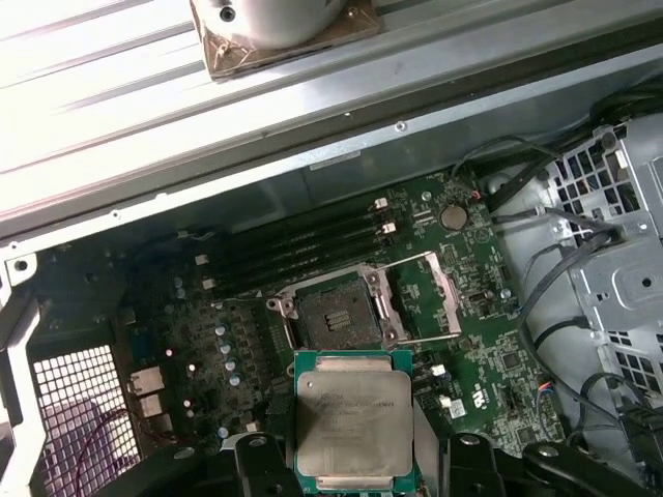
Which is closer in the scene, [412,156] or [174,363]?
[412,156]

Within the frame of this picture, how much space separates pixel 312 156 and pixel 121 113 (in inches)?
10.60

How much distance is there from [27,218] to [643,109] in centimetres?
35.9

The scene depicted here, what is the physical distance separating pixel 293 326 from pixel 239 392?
6.8 centimetres

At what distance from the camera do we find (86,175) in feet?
1.19

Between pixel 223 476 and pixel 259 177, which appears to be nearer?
pixel 223 476

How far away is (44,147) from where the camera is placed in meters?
0.36

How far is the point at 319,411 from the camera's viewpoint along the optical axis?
154mm

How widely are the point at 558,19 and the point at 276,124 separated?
0.882 ft

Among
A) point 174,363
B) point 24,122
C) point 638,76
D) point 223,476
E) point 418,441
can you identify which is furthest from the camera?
point 24,122

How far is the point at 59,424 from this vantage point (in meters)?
0.23

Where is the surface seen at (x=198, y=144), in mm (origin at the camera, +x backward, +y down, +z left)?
(-365, -97, 116)

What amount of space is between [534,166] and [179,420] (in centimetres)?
35.3

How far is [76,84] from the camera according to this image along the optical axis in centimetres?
37.1

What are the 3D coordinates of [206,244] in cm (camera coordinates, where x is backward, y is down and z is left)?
(-33.4, -0.7, 9.9)

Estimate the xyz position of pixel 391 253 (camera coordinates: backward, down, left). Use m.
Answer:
(-0.334, 0.000, -0.050)

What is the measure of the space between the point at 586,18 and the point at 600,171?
0.17 meters

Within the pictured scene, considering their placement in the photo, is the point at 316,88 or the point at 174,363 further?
the point at 316,88

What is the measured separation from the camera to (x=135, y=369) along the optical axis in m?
0.31

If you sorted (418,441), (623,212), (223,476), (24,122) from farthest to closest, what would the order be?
(24,122), (623,212), (418,441), (223,476)

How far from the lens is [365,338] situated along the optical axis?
32.6 centimetres

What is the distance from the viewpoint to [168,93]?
0.37 meters

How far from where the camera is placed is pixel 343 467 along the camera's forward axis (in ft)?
0.50
